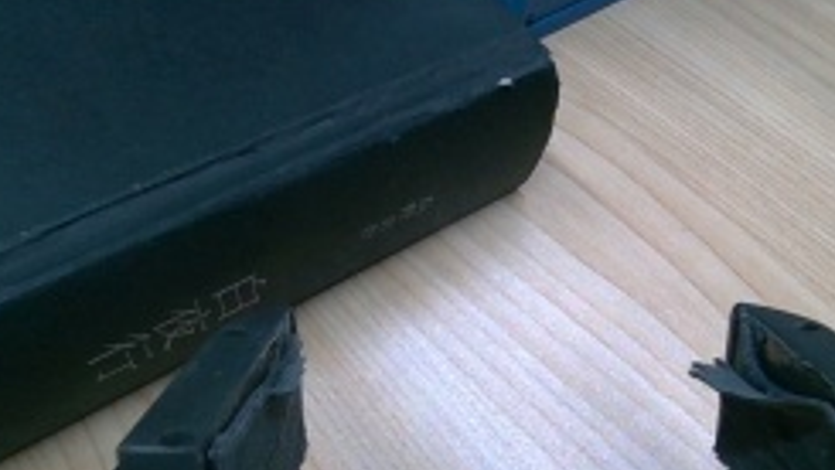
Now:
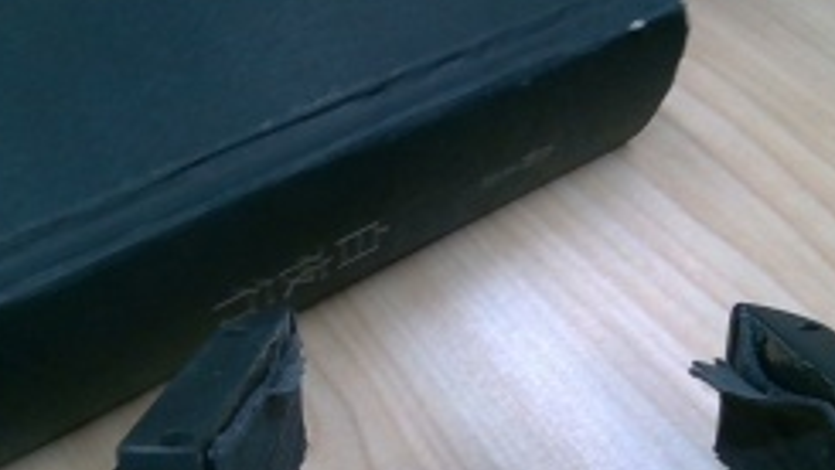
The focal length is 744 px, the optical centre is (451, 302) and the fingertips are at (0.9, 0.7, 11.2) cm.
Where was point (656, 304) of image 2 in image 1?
[541, 345]
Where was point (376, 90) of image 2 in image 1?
[245, 151]
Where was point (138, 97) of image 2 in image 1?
[11, 162]
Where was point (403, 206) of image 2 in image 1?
[281, 259]
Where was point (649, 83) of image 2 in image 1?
[526, 136]
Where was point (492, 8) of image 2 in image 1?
[364, 70]
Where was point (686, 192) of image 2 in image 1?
[573, 236]
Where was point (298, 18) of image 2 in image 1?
[174, 84]
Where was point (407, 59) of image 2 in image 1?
[278, 121]
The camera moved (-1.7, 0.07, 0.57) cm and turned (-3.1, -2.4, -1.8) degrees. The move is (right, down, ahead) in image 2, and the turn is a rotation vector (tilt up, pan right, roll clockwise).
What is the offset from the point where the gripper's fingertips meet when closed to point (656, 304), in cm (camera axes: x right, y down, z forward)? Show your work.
In image 1: (541, 345)
Lens distortion: small
With the camera's turn undone = (541, 345) rotated by (3.1, 2.4, 1.8) degrees = (572, 308)
Parallax in x = 572 - 656 = -84 px
Pixels from centre = 572 - 451 = 121 px
Depth = (focal length · move right - pixels from centre · move ahead) / parallax = (744 · (-1.7) - 121 · 0.57) / (-84) = (-1264.8 - 68.97) / (-84) = -1333.77 / (-84) = 15.9 cm
Right of the camera = (x - centre x) · depth / focal length = (656 - 451) · 15.9 / 744 = 4.4 cm
Down from the camera = (y - centre y) · depth / focal length = (304 - 302) · 15.9 / 744 = 0.0 cm
Offset = (right, down, depth) - fingertips = (4.4, 0.0, 15.9) - (0.9, 0.7, 11.2) = (3.5, -0.7, 4.7) cm
Would the fingertips close on that exact spot? no
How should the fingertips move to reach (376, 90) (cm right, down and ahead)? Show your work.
In image 1: (245, 151)
Lens distortion: small
With the camera's turn undone = (245, 151) rotated by (3.1, 2.4, 1.8) degrees = (281, 104)
Parallax in x = 281 - 376 = -95 px
Pixels from centre = 281 - 451 = -170 px
Depth = (focal length · move right - pixels from centre · move ahead) / parallax = (744 · (-1.7) - (-170) · 0.57) / (-95) = (-1264.8 - (-96.9)) / (-95) = -1167.9 / (-95) = 12.3 cm
Right of the camera = (x - centre x) · depth / focal length = (376 - 451) · 12.3 / 744 = -1.2 cm
Down from the camera = (y - centre y) · depth / focal length = (90 - 302) · 12.3 / 744 = -3.5 cm
Offset = (right, down, depth) - fingertips = (-1.2, -3.5, 12.3) - (0.9, 0.7, 11.2) = (-2.1, -4.2, 1.1) cm
Would the fingertips close on that exact spot? no
